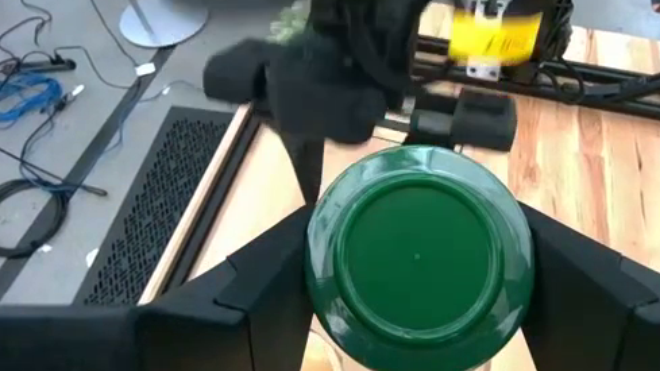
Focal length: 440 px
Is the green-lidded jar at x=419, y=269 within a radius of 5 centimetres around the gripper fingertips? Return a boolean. True
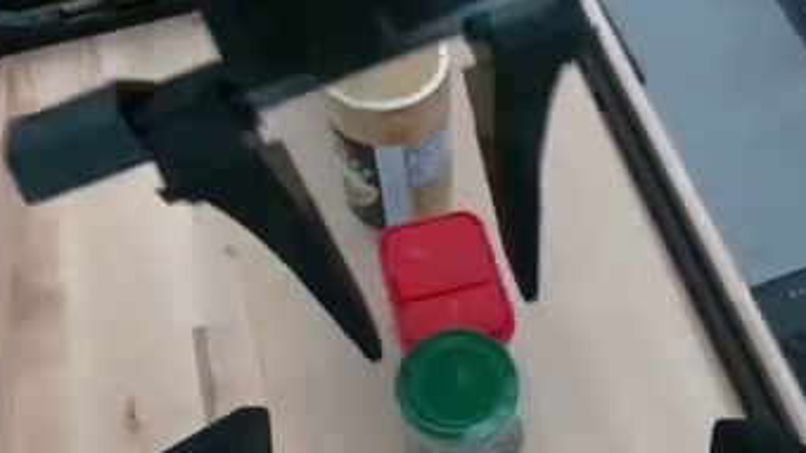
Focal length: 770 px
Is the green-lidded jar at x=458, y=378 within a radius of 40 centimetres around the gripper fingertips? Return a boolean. True
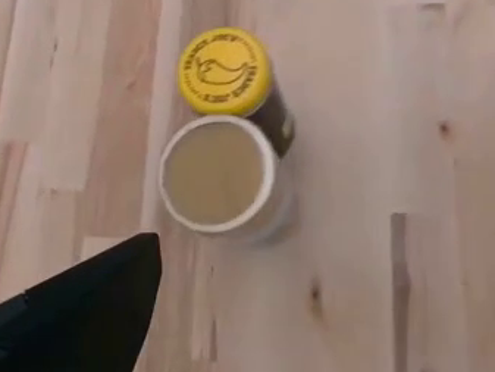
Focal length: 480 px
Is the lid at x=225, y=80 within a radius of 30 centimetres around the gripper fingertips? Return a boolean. True
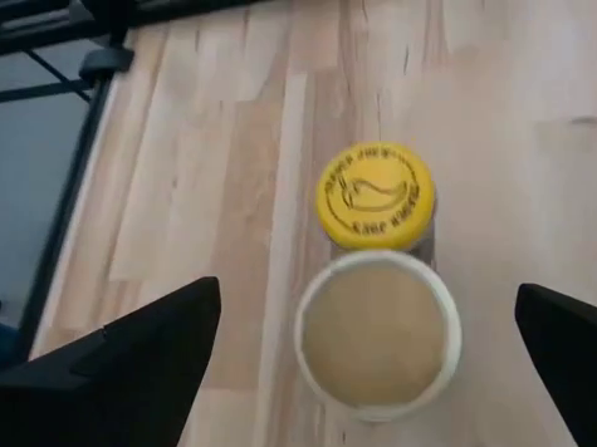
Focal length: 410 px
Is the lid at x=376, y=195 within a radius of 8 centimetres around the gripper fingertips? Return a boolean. True
